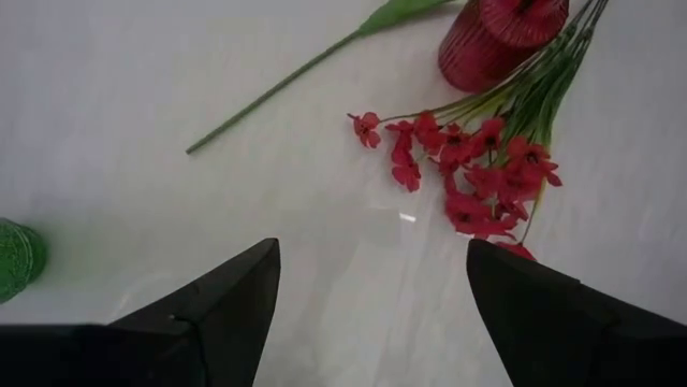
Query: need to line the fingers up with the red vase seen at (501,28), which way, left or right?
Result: From what I can see, right.
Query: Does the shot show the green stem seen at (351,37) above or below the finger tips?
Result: In the shot, the green stem seen at (351,37) is above the finger tips.
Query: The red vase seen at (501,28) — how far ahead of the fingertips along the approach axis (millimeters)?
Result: About 140 millimeters, forward only.
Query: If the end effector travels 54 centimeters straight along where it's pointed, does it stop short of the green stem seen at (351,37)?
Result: No.
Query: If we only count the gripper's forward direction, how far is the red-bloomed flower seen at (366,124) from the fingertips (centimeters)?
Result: 18.1 centimeters more.
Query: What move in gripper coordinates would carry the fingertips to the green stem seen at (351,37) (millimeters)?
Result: It's 6 millimeters left, 82 millimeters up and 229 millimeters forward in the gripper's frame.
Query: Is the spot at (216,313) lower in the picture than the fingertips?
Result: Yes.
